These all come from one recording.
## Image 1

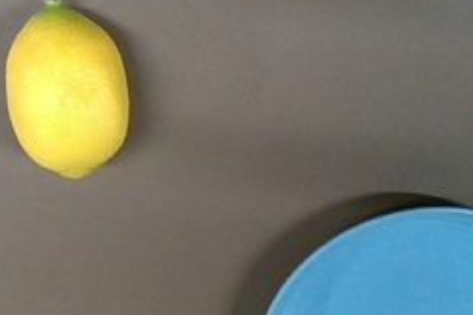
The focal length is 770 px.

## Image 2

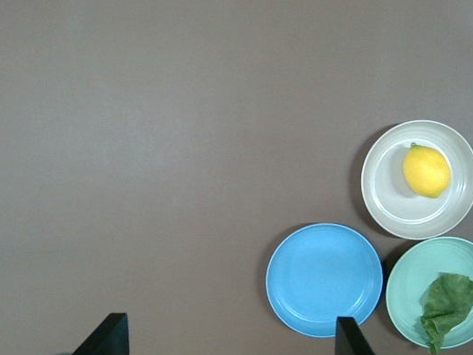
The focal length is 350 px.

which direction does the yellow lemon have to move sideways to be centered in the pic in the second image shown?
left

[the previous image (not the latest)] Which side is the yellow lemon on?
left

